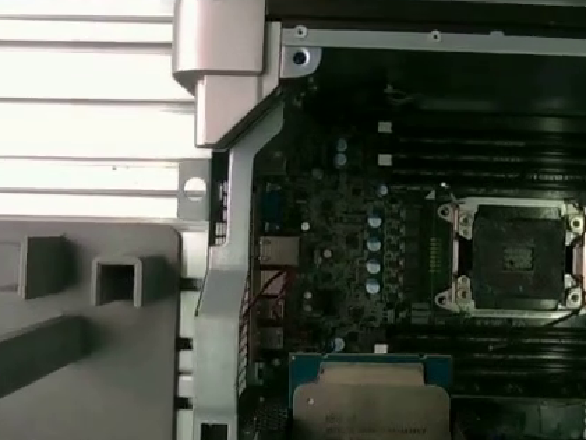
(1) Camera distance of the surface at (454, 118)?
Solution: 34.2 cm.
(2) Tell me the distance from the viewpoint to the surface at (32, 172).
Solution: 38.9 cm.
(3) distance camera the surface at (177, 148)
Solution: 38.1 cm.
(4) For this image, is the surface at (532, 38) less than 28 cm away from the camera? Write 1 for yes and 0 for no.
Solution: 1
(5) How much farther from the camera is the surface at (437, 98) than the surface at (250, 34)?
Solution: 11.1 cm.
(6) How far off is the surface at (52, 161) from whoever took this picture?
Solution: 38.8 cm.
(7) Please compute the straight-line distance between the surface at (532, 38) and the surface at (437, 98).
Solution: 11.9 cm.
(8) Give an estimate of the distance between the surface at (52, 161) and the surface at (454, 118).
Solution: 26.9 cm.
